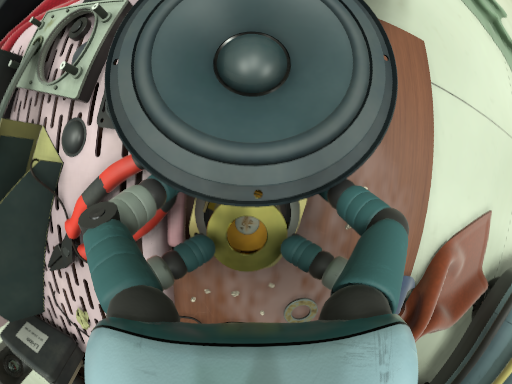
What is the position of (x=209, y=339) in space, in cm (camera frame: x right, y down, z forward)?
(-0.8, 2.5, 3.0)

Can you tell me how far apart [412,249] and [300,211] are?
0.13m

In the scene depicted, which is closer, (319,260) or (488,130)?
(319,260)

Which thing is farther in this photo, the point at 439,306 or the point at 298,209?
the point at 439,306

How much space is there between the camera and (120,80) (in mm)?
80

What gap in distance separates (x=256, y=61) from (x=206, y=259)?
109mm

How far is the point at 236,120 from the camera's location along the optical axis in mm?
95

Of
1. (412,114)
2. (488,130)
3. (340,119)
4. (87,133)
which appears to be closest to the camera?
(340,119)

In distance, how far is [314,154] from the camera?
8.8 cm

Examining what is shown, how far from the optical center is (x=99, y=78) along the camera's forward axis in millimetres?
123

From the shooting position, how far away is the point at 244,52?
97 millimetres

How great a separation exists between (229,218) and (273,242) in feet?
0.10

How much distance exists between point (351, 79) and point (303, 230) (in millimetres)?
114

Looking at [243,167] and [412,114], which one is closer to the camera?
[243,167]

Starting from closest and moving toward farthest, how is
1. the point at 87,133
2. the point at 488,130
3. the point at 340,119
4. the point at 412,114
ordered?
the point at 340,119 < the point at 87,133 < the point at 412,114 < the point at 488,130

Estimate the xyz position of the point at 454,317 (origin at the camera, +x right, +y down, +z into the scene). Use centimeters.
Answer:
(28.9, 18.2, 17.5)

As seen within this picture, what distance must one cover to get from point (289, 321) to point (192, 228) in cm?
12.2

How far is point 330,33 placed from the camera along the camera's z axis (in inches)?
3.46

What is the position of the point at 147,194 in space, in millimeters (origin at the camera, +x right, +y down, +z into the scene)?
(-46, 1, 84)

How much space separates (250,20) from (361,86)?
7.4 cm

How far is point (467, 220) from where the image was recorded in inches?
7.48

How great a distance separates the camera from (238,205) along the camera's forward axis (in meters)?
0.09

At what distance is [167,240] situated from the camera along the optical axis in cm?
15.1
